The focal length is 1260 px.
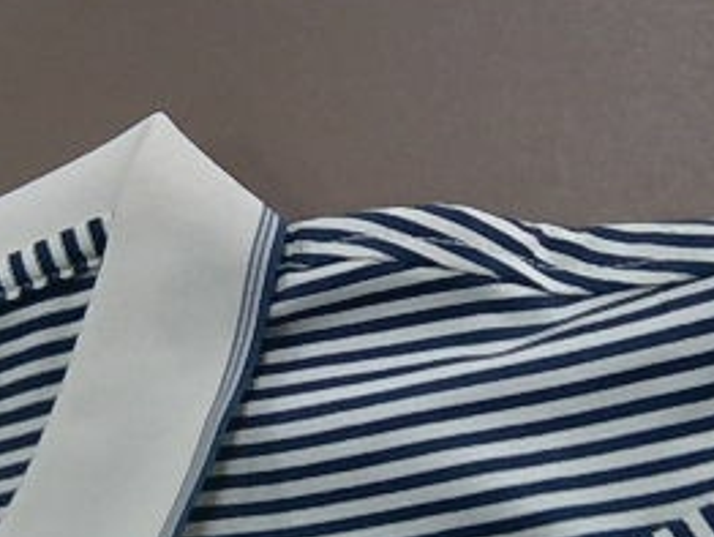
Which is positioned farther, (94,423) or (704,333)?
(94,423)

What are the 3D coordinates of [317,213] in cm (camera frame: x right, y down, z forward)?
(-0.9, -1.2, 29.1)

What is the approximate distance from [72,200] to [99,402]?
5.1 cm

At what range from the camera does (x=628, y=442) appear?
0.808ft

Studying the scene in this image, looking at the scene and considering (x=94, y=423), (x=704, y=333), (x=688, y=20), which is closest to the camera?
(x=704, y=333)

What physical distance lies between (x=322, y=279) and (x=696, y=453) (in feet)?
0.274

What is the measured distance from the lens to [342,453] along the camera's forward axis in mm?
258

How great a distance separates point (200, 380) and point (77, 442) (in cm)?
3.0

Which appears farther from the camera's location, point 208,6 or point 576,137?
point 208,6

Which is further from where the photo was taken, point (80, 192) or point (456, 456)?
point (80, 192)

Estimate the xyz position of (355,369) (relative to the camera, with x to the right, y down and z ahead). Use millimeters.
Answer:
(0, 21, 265)

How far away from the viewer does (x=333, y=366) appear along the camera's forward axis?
0.267 meters

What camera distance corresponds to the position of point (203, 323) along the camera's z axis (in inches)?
10.65

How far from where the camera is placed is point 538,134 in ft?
0.936

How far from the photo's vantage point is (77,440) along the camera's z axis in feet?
0.877

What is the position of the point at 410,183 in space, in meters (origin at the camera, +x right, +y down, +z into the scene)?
(0.012, -0.019, 0.288)

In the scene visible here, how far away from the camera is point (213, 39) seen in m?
0.315

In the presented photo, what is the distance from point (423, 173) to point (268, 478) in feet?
0.257

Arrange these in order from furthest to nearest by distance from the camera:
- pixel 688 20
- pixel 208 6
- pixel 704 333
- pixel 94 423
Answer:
pixel 208 6, pixel 688 20, pixel 94 423, pixel 704 333

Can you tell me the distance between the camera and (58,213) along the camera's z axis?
0.292m

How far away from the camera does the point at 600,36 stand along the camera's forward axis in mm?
291

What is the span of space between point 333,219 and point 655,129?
7.3 centimetres

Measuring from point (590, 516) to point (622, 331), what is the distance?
37 mm
